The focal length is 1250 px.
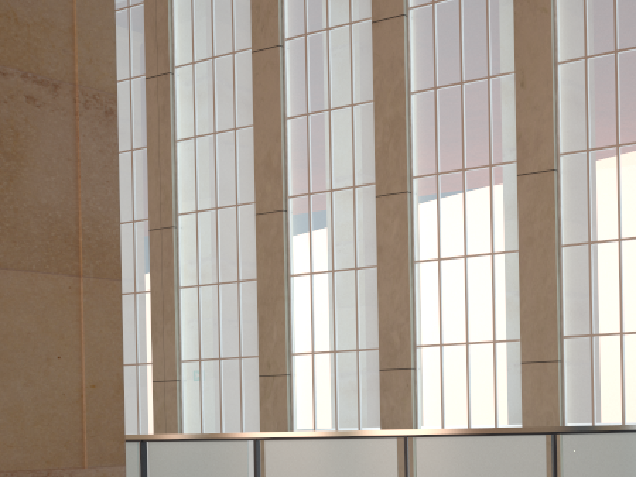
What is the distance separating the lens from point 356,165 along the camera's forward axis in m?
26.2

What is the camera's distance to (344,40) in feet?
87.8

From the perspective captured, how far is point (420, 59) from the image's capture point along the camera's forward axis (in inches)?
1002

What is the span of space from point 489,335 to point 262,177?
671 cm

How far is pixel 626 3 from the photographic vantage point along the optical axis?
22619 millimetres

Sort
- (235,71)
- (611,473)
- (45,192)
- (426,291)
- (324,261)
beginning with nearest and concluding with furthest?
(45,192)
(611,473)
(426,291)
(324,261)
(235,71)

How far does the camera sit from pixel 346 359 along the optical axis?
84.8 feet

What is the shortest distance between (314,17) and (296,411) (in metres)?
8.27

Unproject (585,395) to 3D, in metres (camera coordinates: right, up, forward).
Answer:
(4.84, -2.81, 22.21)

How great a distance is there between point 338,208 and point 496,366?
511 cm

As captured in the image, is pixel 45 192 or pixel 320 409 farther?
pixel 320 409

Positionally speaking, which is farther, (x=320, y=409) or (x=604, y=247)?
(x=320, y=409)

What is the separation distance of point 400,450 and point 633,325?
554 cm

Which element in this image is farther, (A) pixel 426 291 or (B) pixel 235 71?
(B) pixel 235 71

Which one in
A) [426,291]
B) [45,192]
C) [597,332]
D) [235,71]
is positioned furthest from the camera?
[235,71]

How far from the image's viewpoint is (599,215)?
22.5 meters

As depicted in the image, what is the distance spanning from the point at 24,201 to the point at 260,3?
50.7 ft

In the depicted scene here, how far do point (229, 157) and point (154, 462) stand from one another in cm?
996

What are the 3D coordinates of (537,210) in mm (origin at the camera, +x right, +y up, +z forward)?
(4049, 521, 23143)

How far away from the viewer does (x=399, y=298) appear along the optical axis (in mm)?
24967

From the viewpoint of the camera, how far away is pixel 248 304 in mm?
27780

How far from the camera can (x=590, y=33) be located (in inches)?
907

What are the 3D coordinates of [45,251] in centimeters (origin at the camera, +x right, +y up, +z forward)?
(-284, -17, 1364)
